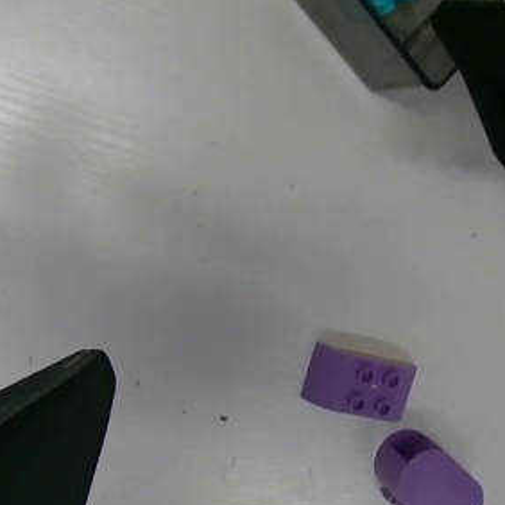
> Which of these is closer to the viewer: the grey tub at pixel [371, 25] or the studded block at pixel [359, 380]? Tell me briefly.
The grey tub, I think.
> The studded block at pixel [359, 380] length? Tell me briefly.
Best guess, 5.6 cm.
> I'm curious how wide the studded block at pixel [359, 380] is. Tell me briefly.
Approximately 3.2 cm.
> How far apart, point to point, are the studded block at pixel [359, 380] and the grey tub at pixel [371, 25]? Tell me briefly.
It comes to 17.6 cm.
